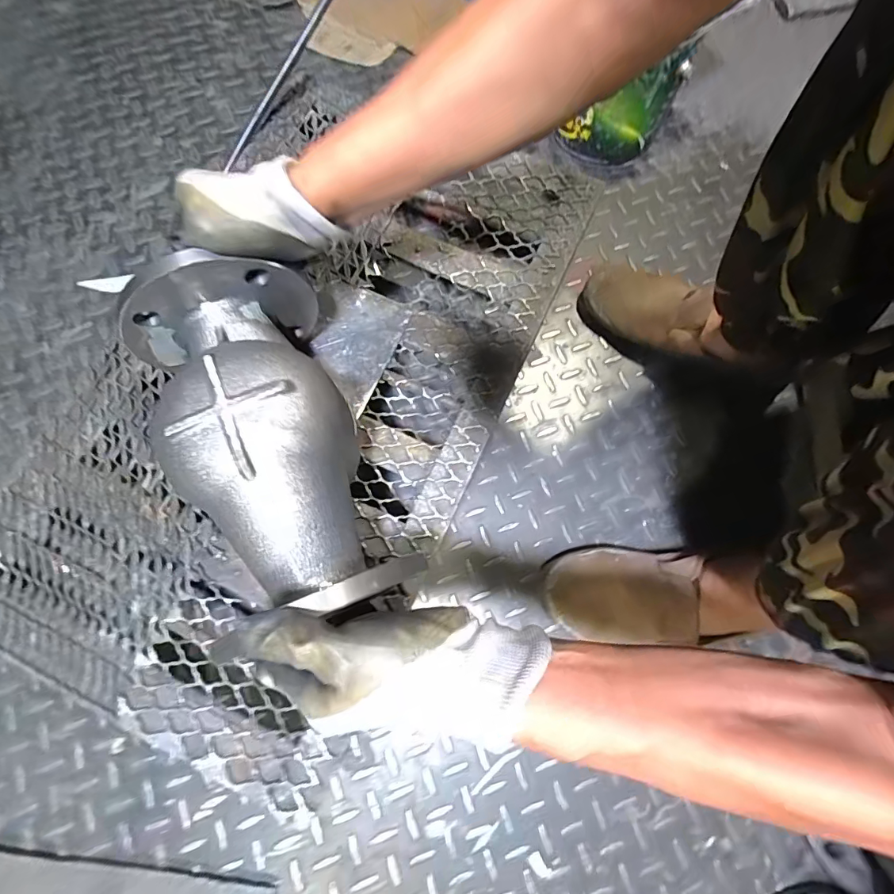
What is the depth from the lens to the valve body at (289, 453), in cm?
34.9
